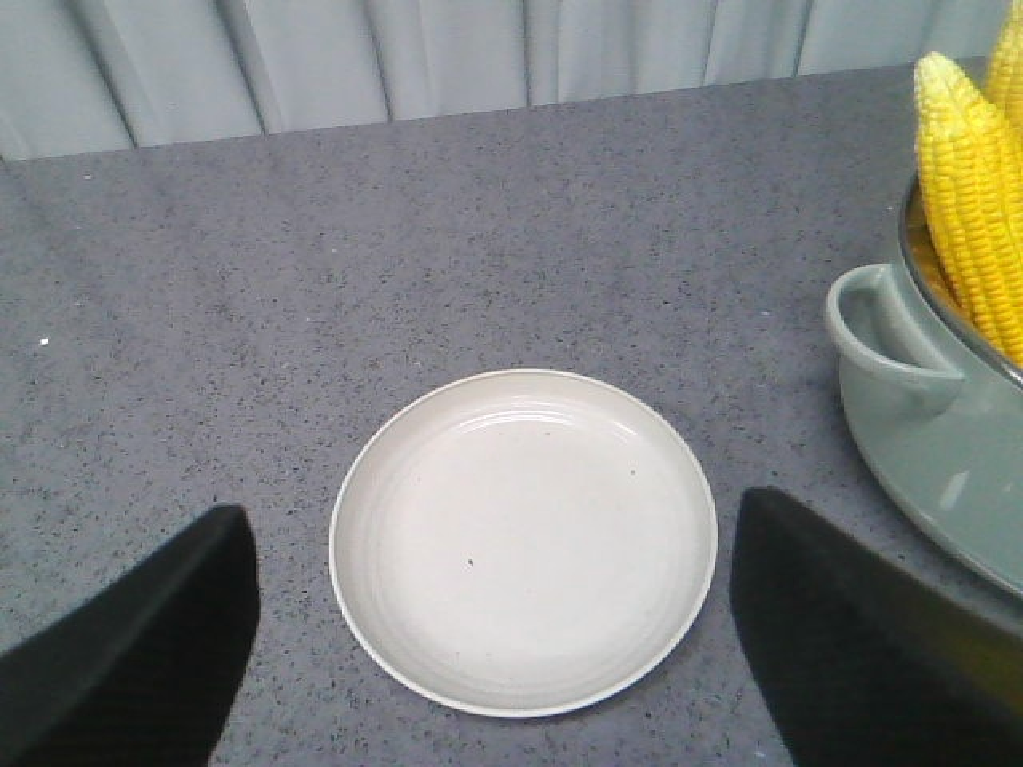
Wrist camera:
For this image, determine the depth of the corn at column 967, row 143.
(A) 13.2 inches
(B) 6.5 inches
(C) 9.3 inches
(A)
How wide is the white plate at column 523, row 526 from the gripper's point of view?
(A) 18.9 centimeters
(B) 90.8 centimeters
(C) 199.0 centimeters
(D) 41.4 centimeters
(A)
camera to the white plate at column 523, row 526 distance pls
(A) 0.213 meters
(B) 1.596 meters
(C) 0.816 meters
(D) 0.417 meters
(D)
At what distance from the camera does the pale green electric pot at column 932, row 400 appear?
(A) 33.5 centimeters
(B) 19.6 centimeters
(A)
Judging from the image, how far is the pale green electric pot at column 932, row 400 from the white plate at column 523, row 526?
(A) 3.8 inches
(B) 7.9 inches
(B)
